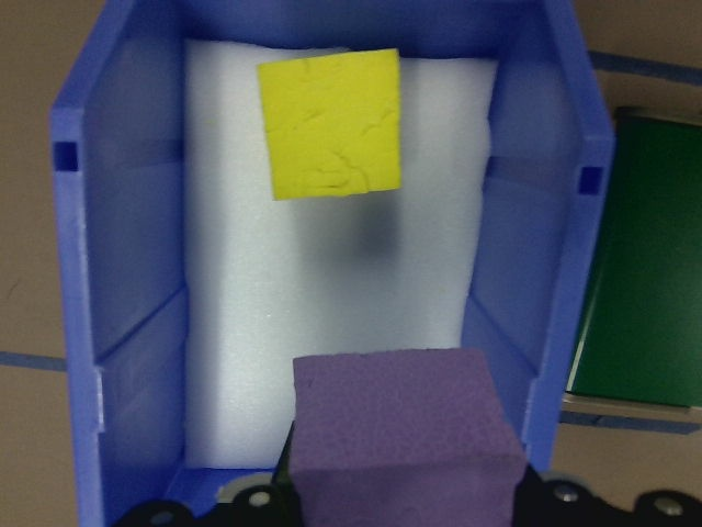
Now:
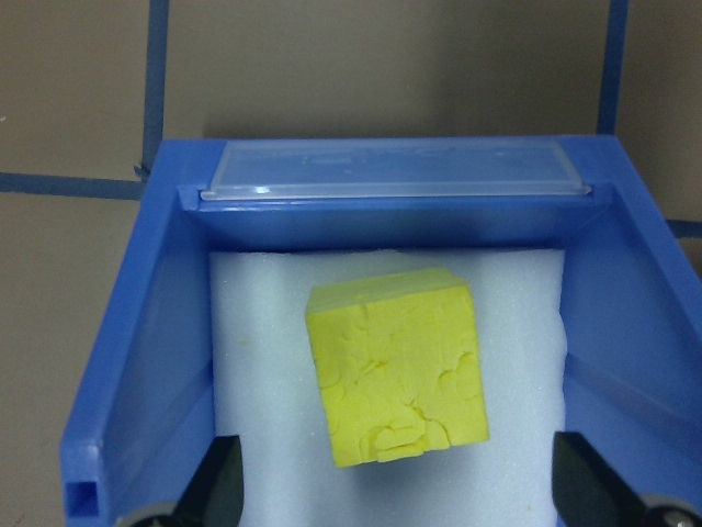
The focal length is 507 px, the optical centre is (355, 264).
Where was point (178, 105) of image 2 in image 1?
out of view
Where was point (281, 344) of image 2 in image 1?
[241, 131]
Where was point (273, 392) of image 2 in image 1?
[234, 172]
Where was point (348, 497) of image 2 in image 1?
[294, 267]
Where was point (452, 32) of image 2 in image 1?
out of view
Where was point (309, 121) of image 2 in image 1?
out of view
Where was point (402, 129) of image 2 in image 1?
out of view
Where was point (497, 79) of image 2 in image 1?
out of view
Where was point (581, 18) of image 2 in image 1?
out of view
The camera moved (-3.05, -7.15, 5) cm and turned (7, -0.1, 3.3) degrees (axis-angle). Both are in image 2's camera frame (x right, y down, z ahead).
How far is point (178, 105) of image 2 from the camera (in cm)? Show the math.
Same point in image 1: out of view, so can't triangulate
Depth by eye ≈ 25.5 cm
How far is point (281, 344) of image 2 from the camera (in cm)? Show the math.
Same point in image 1: (241, 131)
Lens distortion: small
Without the rotation = (241, 131) rotated by (-7, 0.1, -3.3) degrees = (239, 202)
Parallax in y = 202 - 344 = -142 px
Pixels from centre = 202 - 264 = -62 px
Depth = (focal length × move down - pixels from centre × move ahead) / parallax = (507 × (-7.15) - (-62) × 5) / (-142) = (-3625.05 - (-310)) / (-142) = -3315.05 / (-142) = 23.3 cm
